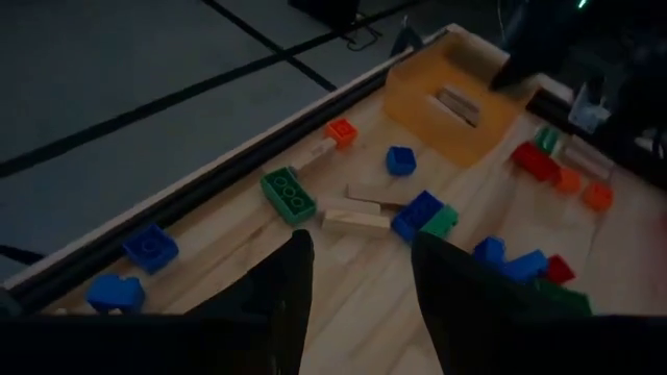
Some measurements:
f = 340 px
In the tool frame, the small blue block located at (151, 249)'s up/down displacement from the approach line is 9.5 centimetres down.
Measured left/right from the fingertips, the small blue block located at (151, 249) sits 17.4 centimetres left.
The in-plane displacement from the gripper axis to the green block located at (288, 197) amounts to 6.2 centimetres left and 7.6 centimetres down.
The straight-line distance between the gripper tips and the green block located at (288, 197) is 26.3 centimetres.
